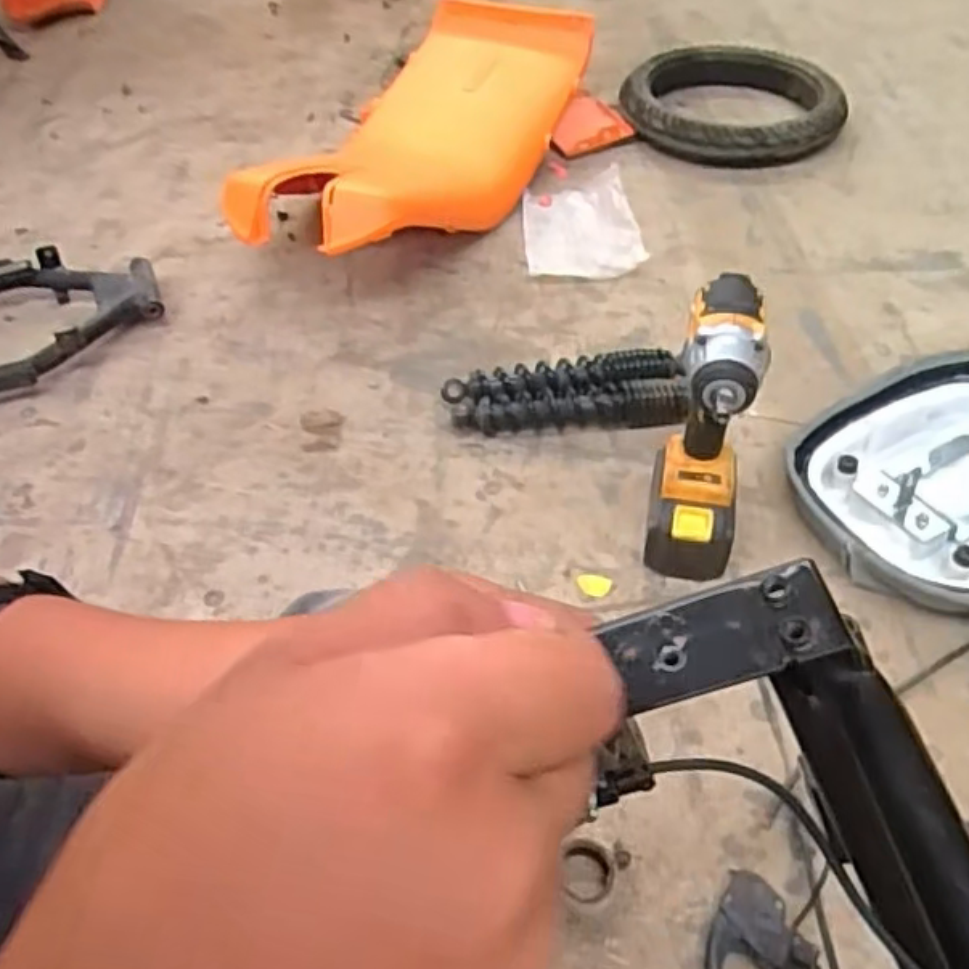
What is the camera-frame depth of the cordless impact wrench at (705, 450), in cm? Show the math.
Edges: (739, 273), (680, 580)
Real span parallel to the image plane: about 27.6 cm
Span in the image = sqrt((739 - 680)^2 + (580 - 273)^2) = 313 px
Focal length: about 900 px
Depth = focal length * real span / span in the image = 900 * 27.6 / 313 = 79.4 cm
